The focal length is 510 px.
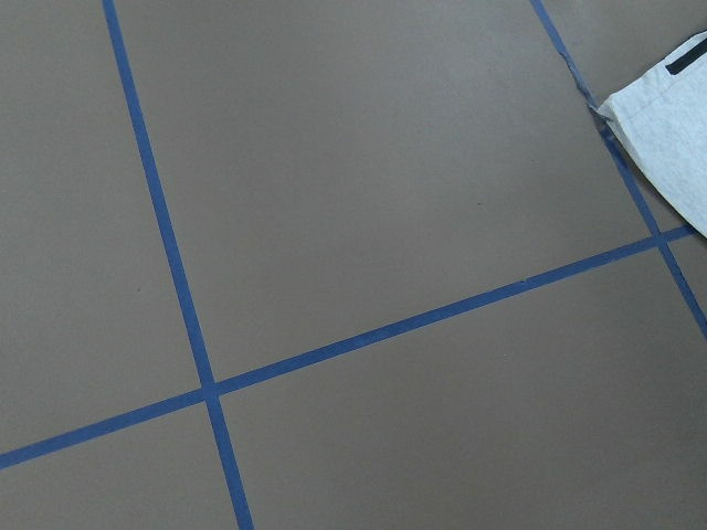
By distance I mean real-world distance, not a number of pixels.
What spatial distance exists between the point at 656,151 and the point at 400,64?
0.252 metres

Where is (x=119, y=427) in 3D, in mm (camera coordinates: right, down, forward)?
(-172, 117, 376)

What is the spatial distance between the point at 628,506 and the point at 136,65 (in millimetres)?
547

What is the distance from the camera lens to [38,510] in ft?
1.169

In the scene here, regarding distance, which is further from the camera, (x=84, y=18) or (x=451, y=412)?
(x=84, y=18)

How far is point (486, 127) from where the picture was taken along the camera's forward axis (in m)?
0.471

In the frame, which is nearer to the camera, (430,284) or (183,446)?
(183,446)

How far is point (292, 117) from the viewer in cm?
45.7

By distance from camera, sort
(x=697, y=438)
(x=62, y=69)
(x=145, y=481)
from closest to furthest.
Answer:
(x=145, y=481), (x=697, y=438), (x=62, y=69)

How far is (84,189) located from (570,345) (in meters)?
0.420

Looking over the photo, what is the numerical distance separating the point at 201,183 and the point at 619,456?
40.2cm

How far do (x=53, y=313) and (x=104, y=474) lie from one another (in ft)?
0.418

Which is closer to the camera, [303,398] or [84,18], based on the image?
[303,398]

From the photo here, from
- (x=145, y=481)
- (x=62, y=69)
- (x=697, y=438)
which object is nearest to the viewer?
(x=145, y=481)

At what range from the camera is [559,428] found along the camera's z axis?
40.2cm

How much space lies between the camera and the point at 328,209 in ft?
1.431

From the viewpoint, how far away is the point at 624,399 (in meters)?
0.413

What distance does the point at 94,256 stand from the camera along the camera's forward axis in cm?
40.8

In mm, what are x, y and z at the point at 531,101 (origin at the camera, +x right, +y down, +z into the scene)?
(167, -157, 483)

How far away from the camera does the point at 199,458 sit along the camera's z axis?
14.75 inches

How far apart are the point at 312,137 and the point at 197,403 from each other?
0.792ft

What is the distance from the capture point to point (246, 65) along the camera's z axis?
46.7 centimetres

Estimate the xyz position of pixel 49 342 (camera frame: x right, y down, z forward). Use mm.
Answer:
(-230, 57, 388)
